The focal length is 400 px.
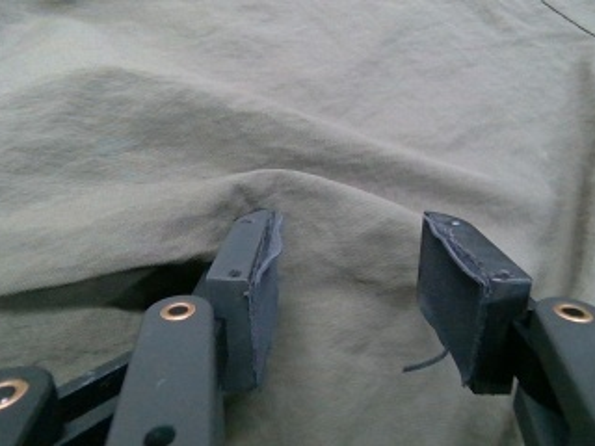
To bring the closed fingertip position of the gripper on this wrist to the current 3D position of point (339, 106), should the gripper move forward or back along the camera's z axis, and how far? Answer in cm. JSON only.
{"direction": "forward", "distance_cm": 2.7}

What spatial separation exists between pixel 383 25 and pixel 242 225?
12.2 centimetres

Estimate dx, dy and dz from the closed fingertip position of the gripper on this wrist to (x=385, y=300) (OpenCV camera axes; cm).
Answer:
(0.6, 1.1, -1.9)

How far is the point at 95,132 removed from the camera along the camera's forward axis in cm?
9.2

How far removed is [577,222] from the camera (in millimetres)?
127

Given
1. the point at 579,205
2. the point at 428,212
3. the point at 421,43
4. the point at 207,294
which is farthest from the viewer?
the point at 421,43

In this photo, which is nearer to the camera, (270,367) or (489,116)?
(270,367)

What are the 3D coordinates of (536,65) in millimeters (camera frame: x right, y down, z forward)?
(103, -68, 168)

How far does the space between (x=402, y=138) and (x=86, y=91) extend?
0.310 ft

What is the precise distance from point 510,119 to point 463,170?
39mm

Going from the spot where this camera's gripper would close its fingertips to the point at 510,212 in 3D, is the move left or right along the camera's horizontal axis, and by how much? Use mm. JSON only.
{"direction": "right", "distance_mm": 54}

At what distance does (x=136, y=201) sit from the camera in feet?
0.296

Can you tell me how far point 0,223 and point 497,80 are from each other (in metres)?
0.171

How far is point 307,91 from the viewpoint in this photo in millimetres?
140

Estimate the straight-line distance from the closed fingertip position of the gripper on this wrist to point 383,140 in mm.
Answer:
43

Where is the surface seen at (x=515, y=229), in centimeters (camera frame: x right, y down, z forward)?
(7.0, 0.2, 12.5)

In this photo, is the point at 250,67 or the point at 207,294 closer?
the point at 207,294

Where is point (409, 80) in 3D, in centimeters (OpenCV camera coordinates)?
(4.3, -5.4, 15.1)

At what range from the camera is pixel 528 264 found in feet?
0.396

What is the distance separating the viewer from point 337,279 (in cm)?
9.4

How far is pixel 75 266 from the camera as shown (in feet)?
0.265

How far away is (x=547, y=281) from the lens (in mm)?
115

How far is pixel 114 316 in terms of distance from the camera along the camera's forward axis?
0.281 feet

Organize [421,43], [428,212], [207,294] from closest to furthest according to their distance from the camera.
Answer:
[207,294] → [428,212] → [421,43]

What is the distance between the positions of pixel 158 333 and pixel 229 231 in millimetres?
35

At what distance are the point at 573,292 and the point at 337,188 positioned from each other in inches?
2.59

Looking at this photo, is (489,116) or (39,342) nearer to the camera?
(39,342)
